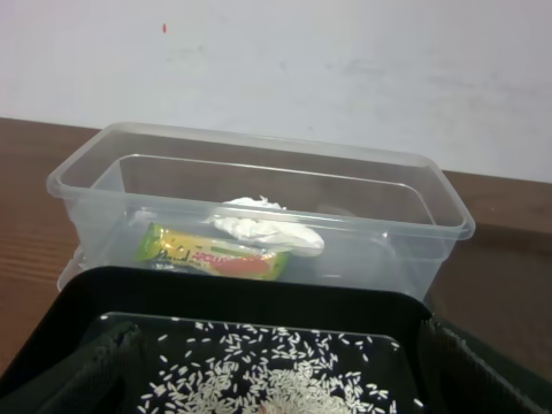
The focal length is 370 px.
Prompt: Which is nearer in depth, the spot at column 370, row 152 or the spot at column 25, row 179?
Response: The spot at column 370, row 152

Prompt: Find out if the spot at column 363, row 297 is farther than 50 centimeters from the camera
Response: No

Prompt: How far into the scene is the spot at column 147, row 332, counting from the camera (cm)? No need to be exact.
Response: 29 centimeters

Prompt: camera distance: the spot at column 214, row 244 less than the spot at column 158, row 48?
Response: Yes

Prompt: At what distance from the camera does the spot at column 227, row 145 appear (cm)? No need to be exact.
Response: 38 centimeters

